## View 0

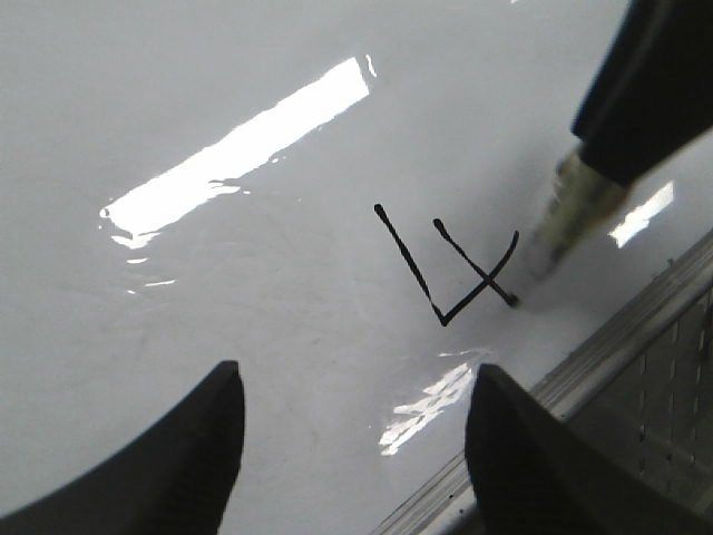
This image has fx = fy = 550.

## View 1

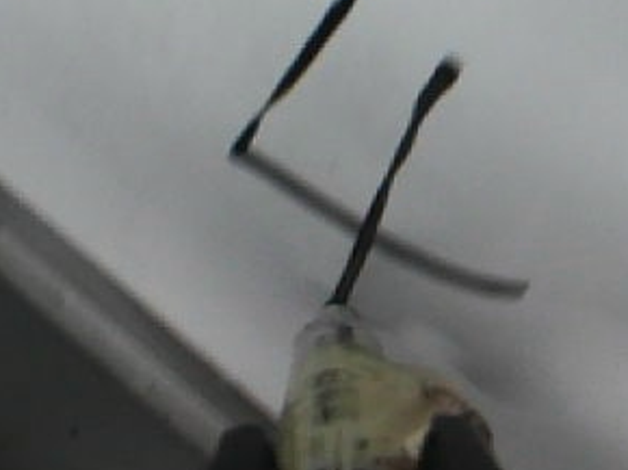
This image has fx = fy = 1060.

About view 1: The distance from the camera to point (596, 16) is 158 mm.
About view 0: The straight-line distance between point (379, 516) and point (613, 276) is 156 mm.
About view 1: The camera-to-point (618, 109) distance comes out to 160 mm.
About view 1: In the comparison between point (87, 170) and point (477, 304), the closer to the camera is point (477, 304).
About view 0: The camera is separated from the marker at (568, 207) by 212 mm.
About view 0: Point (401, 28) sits 285 mm from the camera.
